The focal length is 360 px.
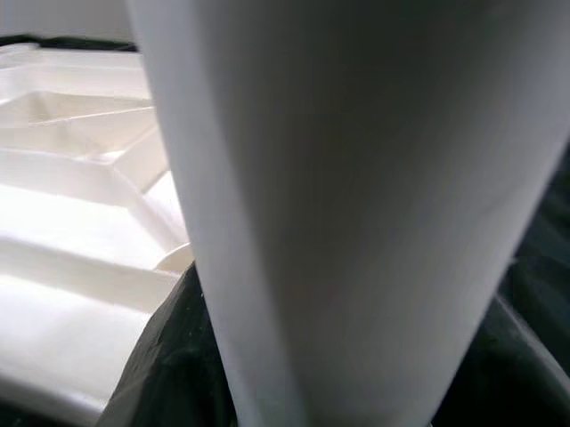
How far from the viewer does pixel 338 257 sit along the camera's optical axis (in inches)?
2.19

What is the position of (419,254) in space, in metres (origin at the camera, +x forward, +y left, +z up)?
(0.056, -0.021, -0.007)

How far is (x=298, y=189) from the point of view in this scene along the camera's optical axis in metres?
0.052

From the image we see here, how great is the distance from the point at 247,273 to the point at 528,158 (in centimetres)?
4.8

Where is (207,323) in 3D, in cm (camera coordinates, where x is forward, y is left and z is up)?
(6.2, 1.3, -2.0)

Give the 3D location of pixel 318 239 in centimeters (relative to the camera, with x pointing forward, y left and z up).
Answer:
(5.5, -0.5, -0.5)

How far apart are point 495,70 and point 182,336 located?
0.060 metres

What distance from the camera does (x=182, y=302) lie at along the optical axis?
0.065m

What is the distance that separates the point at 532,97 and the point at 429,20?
0.066ft

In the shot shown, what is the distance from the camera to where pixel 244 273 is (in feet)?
0.200

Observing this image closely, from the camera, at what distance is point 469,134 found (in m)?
0.049

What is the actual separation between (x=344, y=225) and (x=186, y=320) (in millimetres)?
32

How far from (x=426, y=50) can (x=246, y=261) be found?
0.132 ft

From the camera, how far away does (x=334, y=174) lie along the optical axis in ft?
0.166

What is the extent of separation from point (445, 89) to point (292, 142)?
0.82 inches

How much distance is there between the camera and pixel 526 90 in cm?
4.9

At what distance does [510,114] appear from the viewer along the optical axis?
50 mm

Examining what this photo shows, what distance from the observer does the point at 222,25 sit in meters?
0.047
